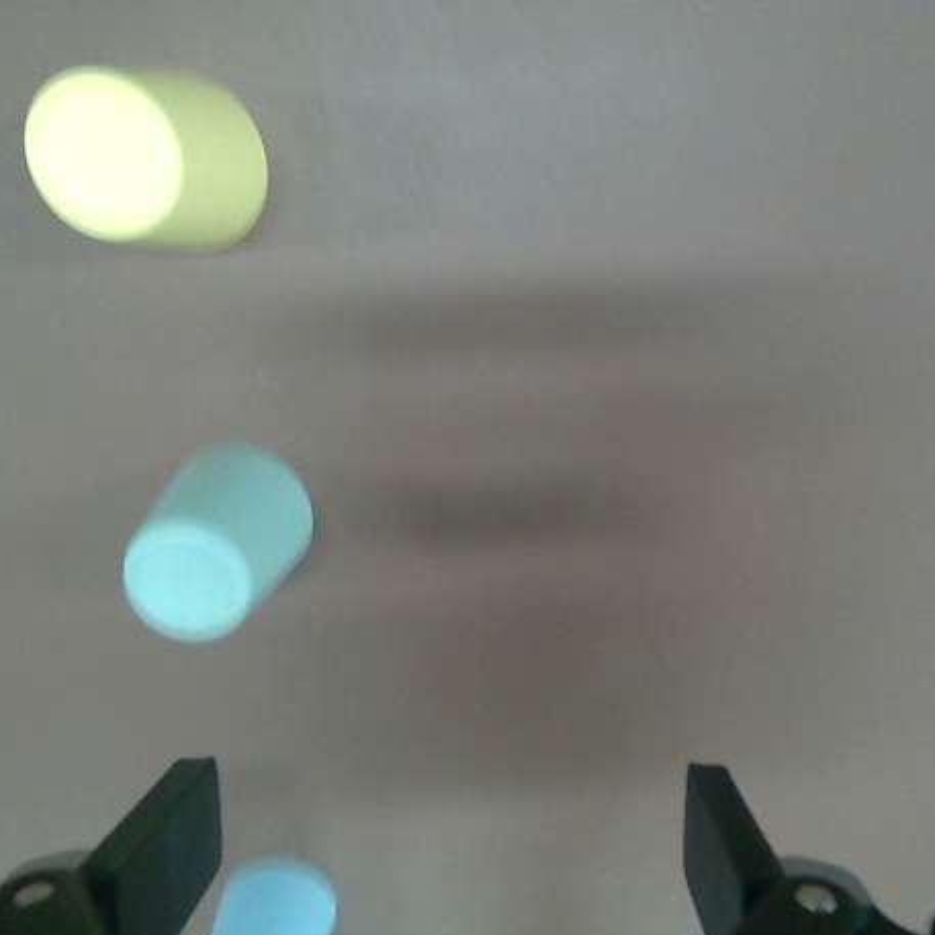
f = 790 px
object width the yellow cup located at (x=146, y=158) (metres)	0.063
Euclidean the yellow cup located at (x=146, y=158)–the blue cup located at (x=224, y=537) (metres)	0.149
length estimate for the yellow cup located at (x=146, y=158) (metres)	0.097
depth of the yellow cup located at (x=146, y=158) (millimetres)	281
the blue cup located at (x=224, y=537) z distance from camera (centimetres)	33.6
